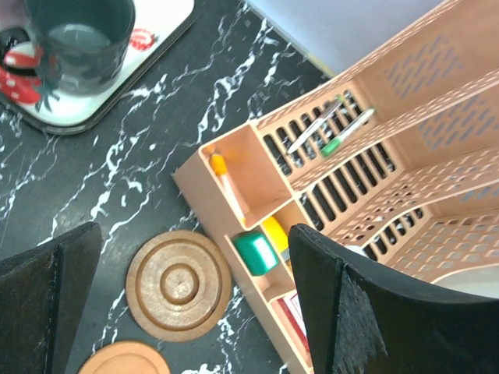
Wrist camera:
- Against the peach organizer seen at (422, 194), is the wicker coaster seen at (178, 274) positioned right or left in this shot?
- Left.
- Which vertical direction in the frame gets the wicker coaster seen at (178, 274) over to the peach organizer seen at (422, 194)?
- Up.
